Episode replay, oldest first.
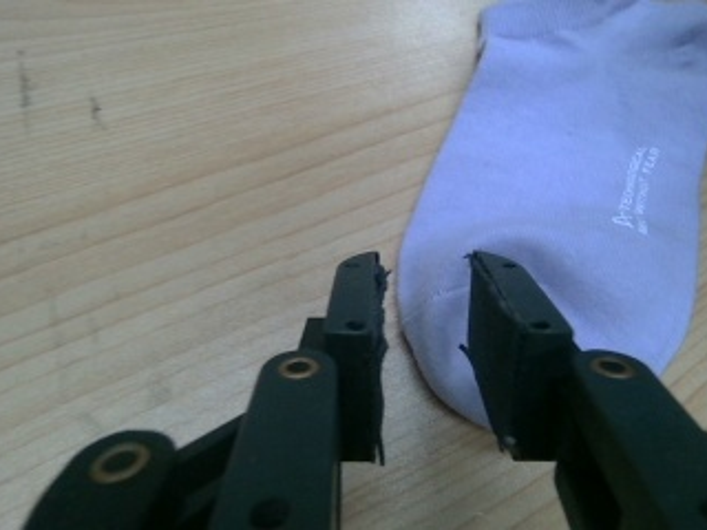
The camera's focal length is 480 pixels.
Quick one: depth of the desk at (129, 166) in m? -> 0.153
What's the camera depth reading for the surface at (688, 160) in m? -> 0.152
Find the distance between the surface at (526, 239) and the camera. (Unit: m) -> 0.124
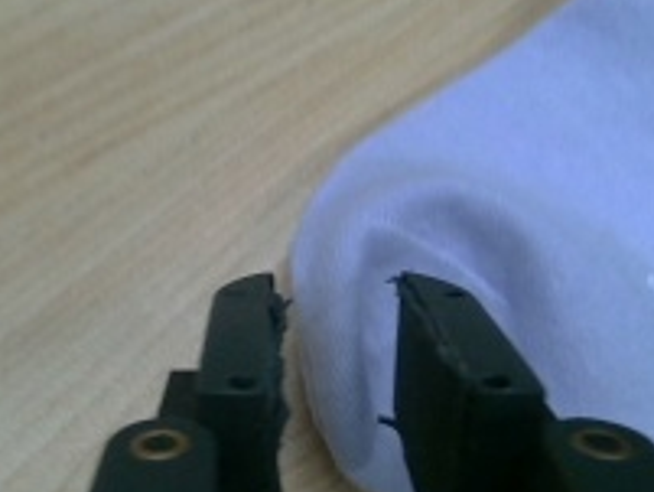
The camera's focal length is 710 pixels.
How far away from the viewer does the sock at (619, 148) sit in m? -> 0.160
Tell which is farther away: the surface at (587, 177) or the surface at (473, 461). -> surface at (587, 177)
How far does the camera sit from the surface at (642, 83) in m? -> 0.171
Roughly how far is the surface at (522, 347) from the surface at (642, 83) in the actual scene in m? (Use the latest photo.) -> 0.083
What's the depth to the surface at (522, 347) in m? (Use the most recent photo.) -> 0.122
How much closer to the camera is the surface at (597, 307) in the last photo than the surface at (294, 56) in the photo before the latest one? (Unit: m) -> 0.051
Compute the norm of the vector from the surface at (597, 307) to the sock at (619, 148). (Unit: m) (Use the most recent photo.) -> 0.049
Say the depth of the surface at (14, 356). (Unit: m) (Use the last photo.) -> 0.121
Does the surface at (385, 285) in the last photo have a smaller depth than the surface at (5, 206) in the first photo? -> Yes.
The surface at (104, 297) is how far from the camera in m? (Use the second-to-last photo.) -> 0.132
